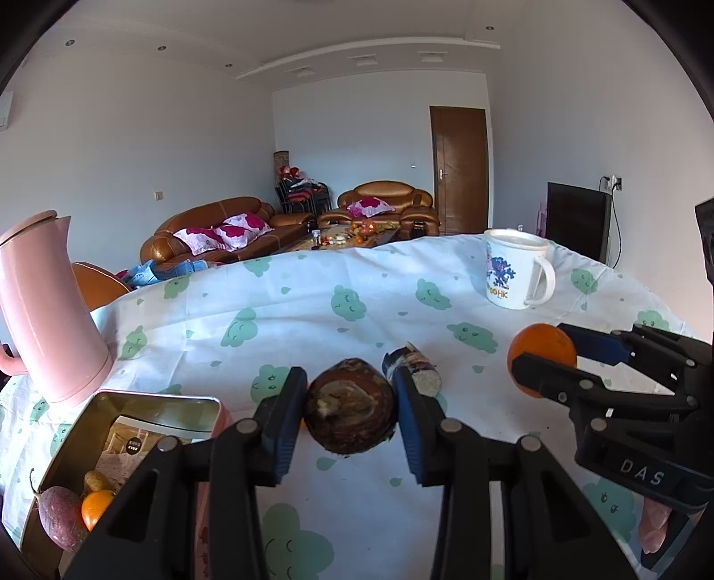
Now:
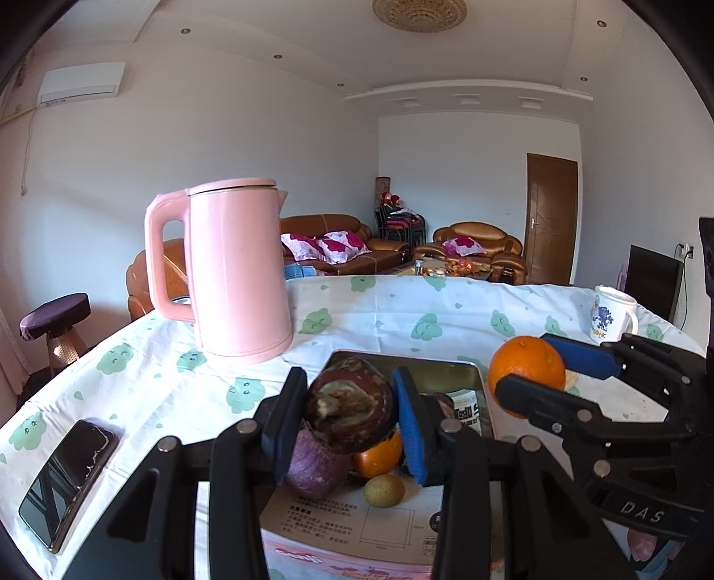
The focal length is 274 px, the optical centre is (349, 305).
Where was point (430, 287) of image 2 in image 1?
[249, 273]
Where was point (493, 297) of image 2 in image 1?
[335, 268]
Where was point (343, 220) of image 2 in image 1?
[242, 203]
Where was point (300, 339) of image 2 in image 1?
[116, 368]
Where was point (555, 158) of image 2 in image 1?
[461, 108]
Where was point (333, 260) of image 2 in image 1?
[233, 246]
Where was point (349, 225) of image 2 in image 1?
[249, 207]
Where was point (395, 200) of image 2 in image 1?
[294, 173]
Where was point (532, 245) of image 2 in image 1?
[443, 195]
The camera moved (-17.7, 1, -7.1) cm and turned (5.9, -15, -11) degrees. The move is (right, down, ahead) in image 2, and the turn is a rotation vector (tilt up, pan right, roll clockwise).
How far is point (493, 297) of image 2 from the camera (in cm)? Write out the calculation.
Match in image 1: (335, 268)
Lens distortion: too large to triangulate
Depth ≈ 45.2 cm
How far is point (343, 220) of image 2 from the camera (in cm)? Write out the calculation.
Match in image 1: (242, 203)
Lens distortion: too large to triangulate
Depth ≈ 349.3 cm
